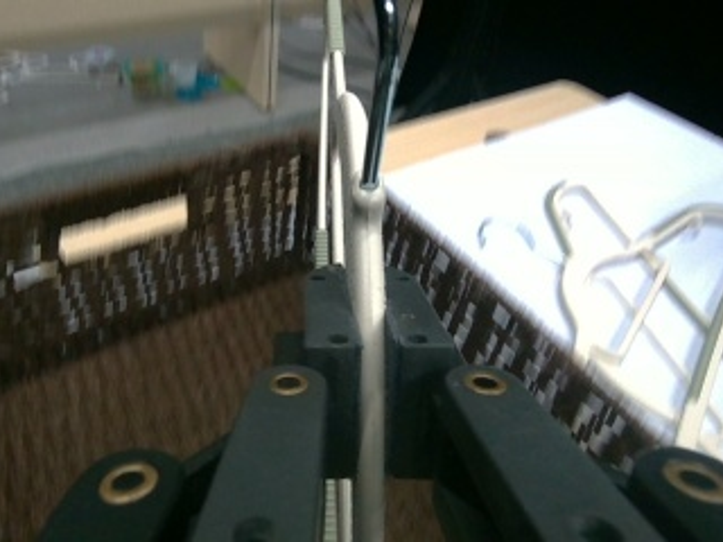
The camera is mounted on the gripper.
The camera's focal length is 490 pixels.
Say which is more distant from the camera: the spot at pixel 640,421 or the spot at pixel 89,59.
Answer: The spot at pixel 89,59.
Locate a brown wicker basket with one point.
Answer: 504,324
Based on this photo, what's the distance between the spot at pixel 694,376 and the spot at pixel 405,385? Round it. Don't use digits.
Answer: Forty centimetres.
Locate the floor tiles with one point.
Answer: No floor tiles visible.
